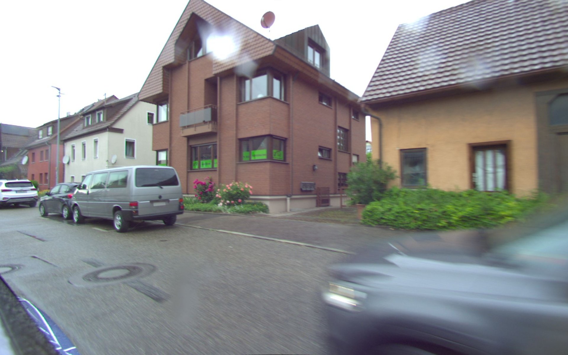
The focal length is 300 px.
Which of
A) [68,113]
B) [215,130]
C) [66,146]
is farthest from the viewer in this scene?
[68,113]

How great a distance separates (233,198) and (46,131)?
105 feet

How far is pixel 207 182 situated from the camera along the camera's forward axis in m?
15.0

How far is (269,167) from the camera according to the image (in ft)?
42.0

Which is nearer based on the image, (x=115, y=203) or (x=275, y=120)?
(x=115, y=203)

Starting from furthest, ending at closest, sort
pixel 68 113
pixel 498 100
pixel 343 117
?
pixel 68 113 → pixel 343 117 → pixel 498 100

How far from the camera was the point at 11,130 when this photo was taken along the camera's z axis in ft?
144

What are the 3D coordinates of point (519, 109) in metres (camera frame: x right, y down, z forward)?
(6.32, -1.72, 7.77)

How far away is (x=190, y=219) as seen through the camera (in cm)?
1120

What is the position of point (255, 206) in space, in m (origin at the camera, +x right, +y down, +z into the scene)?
(-1.09, 1.31, 13.17)

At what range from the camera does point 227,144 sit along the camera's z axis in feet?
47.4

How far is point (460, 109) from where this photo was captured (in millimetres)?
8566

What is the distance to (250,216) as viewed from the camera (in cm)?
1189

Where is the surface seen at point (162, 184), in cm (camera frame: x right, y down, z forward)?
(-400, 28, 1007)

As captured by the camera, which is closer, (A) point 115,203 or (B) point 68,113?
(A) point 115,203

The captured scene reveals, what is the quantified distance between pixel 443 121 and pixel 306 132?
24.1 ft

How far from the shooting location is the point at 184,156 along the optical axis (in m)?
16.5

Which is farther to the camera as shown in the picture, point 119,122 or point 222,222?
point 119,122

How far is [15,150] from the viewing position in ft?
140

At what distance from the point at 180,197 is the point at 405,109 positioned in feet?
25.3

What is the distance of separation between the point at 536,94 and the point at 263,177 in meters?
9.33

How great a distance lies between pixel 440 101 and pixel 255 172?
7650 millimetres

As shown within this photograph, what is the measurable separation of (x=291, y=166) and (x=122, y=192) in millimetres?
7364
